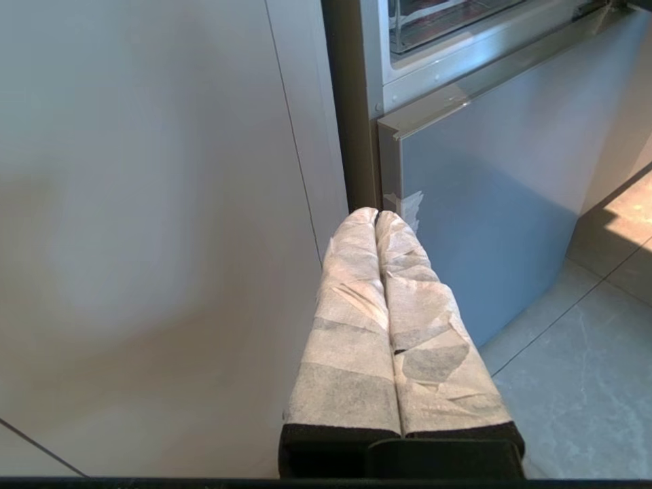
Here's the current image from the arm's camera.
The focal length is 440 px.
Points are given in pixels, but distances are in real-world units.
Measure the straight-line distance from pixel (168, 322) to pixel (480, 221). 54.6 centimeters
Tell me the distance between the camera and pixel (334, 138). 61.7 centimeters
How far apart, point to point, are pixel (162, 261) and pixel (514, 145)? 57.0 centimeters
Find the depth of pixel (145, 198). 49.9 centimeters
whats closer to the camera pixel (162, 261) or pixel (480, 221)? Pixel (162, 261)
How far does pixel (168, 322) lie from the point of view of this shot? 61.3 centimeters
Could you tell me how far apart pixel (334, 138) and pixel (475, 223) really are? 33.0 centimeters
